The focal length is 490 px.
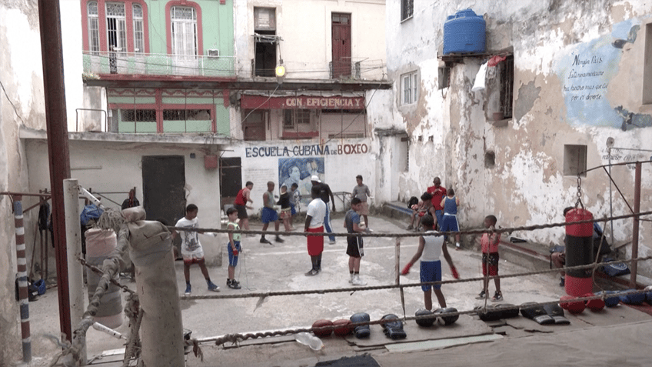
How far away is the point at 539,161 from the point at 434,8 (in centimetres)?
590

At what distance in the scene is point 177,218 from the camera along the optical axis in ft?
34.2

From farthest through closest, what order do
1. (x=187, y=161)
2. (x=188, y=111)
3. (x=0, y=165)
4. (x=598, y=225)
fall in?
(x=188, y=111) > (x=187, y=161) > (x=598, y=225) > (x=0, y=165)

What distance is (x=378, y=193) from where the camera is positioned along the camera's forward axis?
1750cm

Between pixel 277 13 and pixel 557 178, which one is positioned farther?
pixel 277 13

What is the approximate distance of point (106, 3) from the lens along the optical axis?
20359mm

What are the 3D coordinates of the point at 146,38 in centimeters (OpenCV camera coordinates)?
(-753, -609, 2072)

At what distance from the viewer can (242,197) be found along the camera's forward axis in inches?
465

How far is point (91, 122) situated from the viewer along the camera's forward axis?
15391 mm

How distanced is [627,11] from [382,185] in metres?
10.1

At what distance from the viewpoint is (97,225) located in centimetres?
312

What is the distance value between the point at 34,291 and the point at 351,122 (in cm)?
1490

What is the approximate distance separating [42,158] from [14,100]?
1720 mm

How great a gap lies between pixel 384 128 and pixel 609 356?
13981 mm

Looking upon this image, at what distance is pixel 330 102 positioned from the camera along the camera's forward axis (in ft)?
66.1

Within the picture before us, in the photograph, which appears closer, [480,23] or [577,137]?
[577,137]

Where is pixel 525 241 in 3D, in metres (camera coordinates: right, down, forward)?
(4.30, 1.24, 10.66)

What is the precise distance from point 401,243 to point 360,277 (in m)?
3.32

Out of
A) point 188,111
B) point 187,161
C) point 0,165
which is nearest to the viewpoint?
point 0,165

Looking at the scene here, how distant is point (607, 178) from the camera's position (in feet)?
28.6

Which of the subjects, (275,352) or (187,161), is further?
(187,161)

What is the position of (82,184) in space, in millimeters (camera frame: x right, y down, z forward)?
(-4862, 15, 9875)

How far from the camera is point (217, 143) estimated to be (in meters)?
9.87
